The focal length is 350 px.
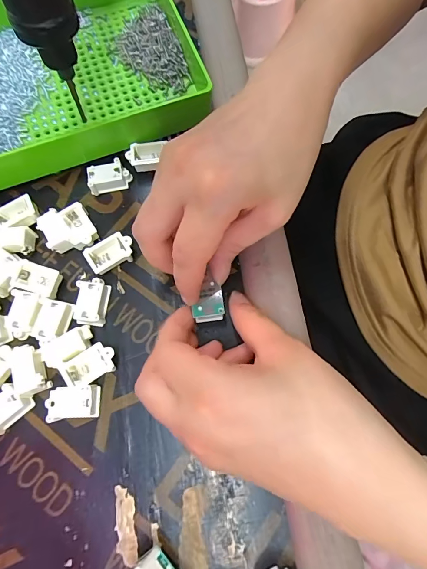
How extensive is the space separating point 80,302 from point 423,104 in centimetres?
89.0

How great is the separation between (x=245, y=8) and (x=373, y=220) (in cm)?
101.8

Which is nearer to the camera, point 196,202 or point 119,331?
point 196,202

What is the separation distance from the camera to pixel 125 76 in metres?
0.254

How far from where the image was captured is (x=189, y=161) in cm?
15.4

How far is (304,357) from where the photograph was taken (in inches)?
6.49

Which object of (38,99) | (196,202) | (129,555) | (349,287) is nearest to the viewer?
(196,202)

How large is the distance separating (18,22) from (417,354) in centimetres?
34.1

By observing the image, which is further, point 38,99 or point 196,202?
point 38,99

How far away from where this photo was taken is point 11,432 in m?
0.206

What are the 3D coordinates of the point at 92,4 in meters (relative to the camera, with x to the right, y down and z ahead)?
(-0.099, -0.231, 0.267)

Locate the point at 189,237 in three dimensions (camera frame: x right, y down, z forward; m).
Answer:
(-0.012, -0.023, 0.166)

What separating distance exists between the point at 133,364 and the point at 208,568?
4.40 inches

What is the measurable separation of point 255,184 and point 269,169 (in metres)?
0.011

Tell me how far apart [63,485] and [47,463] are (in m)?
0.015

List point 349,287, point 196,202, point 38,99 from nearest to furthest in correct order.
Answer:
point 196,202
point 38,99
point 349,287

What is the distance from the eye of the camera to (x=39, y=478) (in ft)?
0.658

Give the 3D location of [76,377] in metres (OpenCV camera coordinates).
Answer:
(-0.079, 0.053, 0.203)

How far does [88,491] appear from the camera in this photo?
198mm

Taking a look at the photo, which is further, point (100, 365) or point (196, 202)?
point (100, 365)

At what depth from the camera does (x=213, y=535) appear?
19.3cm

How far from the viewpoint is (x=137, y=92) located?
25.1cm

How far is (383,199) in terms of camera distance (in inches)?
11.58
